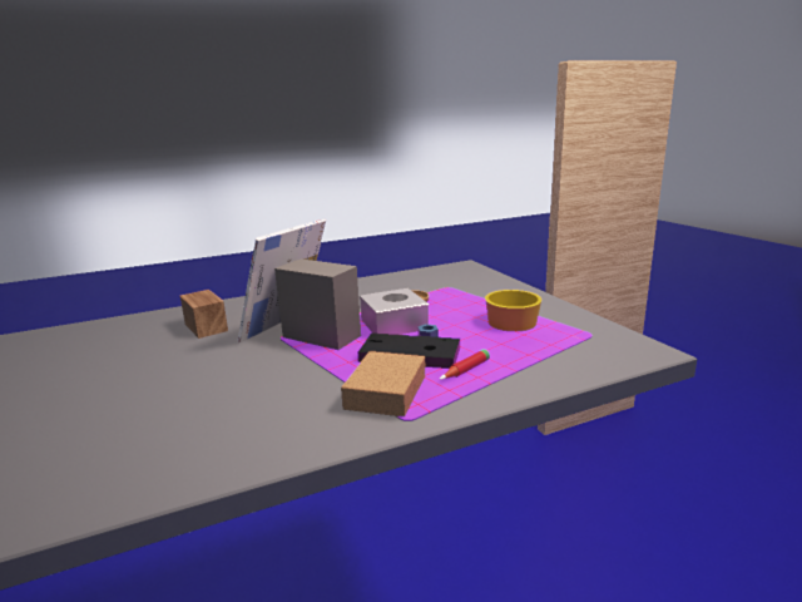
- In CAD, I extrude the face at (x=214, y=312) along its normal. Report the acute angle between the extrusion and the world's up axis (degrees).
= 90
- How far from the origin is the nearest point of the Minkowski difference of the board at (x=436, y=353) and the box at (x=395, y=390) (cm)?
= 2
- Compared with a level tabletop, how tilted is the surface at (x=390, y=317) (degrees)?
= 90
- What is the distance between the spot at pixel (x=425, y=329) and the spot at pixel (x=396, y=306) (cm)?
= 5
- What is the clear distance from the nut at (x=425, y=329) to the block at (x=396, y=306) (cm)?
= 1
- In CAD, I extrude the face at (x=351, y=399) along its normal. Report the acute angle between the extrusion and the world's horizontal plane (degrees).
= 0
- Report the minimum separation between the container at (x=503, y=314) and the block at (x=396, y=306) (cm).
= 8
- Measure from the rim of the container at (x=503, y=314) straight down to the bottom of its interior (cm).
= 3
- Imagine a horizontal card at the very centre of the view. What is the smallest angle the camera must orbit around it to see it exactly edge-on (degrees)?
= 19
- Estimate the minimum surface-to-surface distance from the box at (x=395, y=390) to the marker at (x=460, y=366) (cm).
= 2
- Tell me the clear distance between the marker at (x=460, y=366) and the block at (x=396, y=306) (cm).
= 12
